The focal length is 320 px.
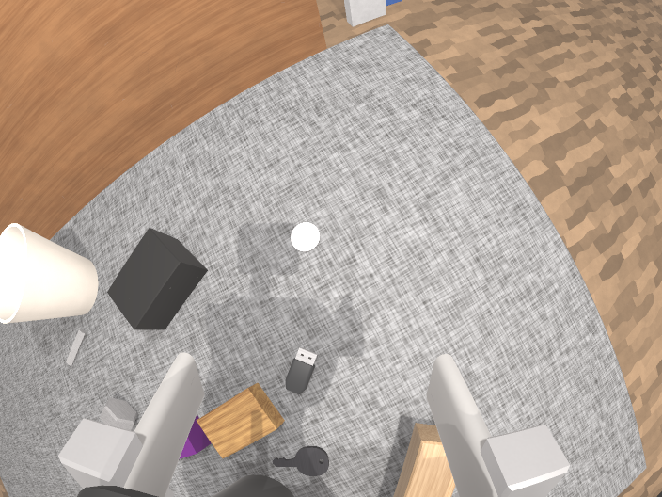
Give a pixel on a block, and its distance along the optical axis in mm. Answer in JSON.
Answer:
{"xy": [241, 421], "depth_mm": 206}

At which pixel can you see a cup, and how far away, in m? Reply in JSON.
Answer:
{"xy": [45, 279], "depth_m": 0.197}

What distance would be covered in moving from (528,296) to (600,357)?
0.306 feet

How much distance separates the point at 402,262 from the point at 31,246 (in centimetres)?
30.4

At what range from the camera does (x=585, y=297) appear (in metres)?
0.209

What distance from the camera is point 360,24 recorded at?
1.408 meters

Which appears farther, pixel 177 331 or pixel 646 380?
pixel 646 380

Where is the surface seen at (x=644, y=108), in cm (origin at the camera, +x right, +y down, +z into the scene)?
(178.1, -78.8, 109.9)

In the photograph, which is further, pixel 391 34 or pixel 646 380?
pixel 646 380

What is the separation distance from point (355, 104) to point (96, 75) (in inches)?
16.45

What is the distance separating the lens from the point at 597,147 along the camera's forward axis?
1108mm

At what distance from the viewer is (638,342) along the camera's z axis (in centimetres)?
91.4

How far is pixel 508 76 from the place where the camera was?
1.237 meters

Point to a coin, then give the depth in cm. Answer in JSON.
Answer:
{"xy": [305, 236], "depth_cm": 24.9}

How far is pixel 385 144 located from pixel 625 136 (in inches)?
68.58

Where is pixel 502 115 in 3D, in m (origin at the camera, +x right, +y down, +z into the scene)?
(0.751, -0.580, 1.202)

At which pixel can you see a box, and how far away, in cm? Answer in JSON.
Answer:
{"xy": [155, 281], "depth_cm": 21.5}

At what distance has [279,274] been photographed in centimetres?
24.8

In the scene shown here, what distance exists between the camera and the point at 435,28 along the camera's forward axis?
4.415ft

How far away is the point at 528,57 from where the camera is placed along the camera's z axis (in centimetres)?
124.7

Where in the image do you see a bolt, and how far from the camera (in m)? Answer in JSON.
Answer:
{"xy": [118, 414], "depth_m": 0.218}

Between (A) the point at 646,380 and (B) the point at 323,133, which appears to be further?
(A) the point at 646,380

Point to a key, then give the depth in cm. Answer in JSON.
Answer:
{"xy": [307, 461], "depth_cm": 21.1}
